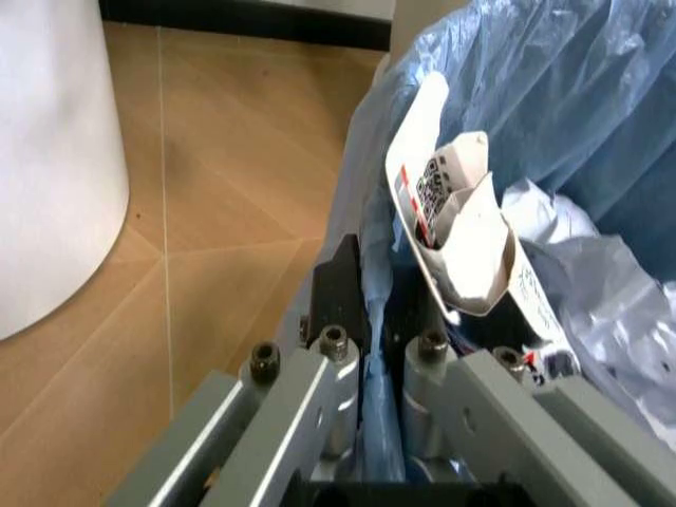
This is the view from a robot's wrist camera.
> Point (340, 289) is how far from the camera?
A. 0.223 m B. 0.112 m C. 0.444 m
B.
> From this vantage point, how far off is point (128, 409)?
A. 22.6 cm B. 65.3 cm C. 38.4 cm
C.
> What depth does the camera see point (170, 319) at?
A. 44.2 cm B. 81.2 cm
A.
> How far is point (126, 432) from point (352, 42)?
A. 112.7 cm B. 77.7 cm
B.
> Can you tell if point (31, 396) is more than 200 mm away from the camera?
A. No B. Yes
B.
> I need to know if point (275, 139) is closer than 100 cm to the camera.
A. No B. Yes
B.
